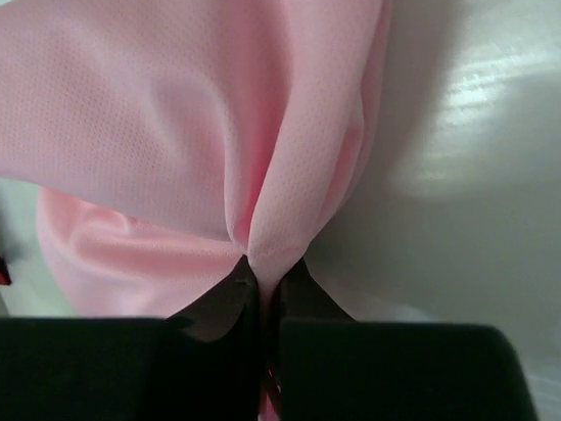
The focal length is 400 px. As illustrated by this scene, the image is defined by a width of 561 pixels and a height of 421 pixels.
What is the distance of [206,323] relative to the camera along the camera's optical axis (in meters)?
0.08

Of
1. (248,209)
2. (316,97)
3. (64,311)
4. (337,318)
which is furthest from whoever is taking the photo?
(64,311)

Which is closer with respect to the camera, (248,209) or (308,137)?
(308,137)

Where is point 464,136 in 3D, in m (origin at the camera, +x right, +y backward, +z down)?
(0.047, -0.100, -0.019)

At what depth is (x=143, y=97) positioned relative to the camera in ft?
0.42

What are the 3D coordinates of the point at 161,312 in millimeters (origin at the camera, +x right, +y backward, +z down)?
(-52, -179, 44)

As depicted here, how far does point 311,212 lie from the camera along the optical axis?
112 millimetres

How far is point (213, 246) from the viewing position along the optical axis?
0.16 metres

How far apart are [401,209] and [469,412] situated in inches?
3.70

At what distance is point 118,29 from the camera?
12.4cm

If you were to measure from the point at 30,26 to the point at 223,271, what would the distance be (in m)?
0.11

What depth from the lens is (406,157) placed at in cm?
11.3

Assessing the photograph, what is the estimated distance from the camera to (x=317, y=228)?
0.12 m

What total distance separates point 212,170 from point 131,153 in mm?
28

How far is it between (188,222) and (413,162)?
0.263 ft

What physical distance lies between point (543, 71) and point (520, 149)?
0.71 inches

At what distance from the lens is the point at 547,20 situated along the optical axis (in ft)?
0.27

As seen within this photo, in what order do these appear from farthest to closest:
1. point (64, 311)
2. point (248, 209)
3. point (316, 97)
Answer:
point (64, 311) → point (248, 209) → point (316, 97)

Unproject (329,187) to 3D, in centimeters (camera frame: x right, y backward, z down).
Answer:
(1.4, -11.4, -0.7)

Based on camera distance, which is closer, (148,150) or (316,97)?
(316,97)

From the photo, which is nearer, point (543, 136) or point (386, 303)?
point (543, 136)

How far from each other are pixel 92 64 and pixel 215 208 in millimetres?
62

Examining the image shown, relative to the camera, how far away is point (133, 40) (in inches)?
4.82
